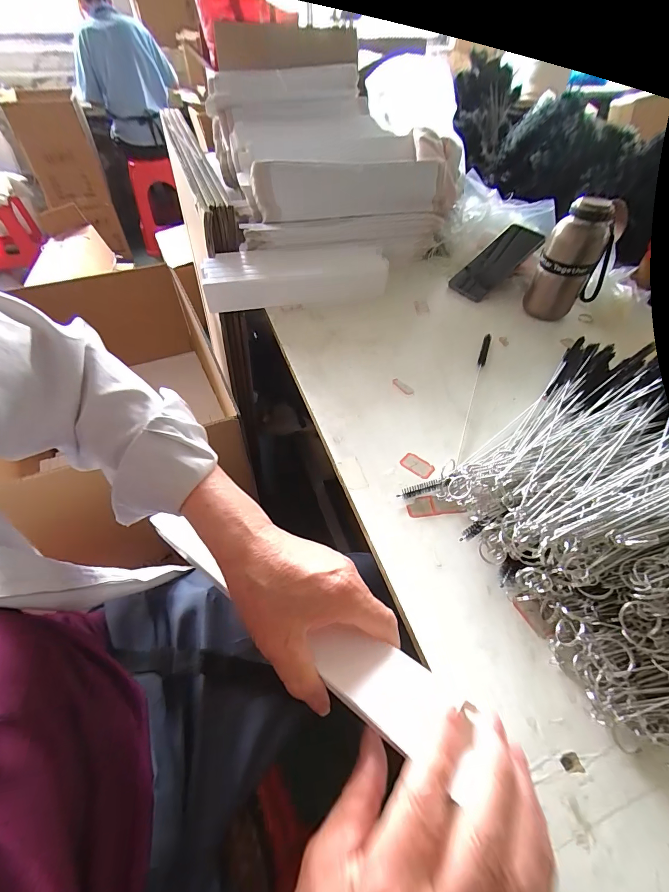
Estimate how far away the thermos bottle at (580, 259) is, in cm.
54.1
